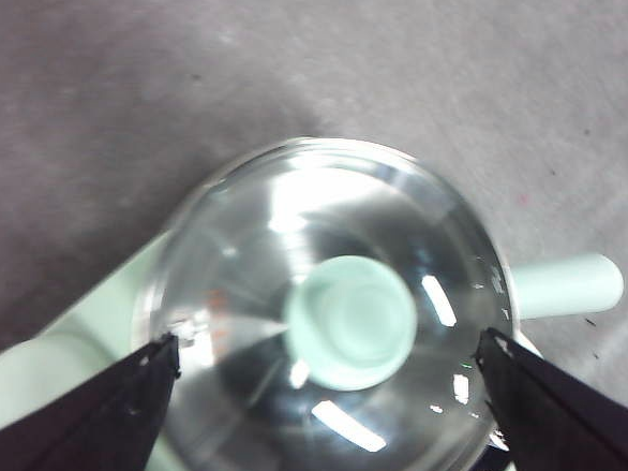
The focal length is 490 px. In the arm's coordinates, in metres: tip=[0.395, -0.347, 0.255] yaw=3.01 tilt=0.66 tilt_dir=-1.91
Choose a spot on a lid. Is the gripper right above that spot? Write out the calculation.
Lid: at (327, 284)
Where the gripper would land: (310, 353)
Offset right in the image ≈ 0.005 m
Offset up in the image ≈ 0.023 m
Image right, in the arm's axes = (cos(yaw), sin(yaw)) = (cos(3.01), sin(3.01)) = (-0.991, 0.131)
Image up, in the arm's axes = (-sin(yaw), cos(yaw)) = (-0.131, -0.991)
Move = offset right × image right + offset up × image up = 0.005 × (-0.991, 0.131) + 0.023 × (-0.131, -0.991) = (-0.008, -0.022) m
Target = tip + move = (0.395, -0.347) + (-0.008, -0.022) = (0.387, -0.369) m
Length of the move = √((-0.008)² + (-0.022)²) = 0.023 m
Lined up (within 0.02 m)? 0.023 ≥ 0.02, so no
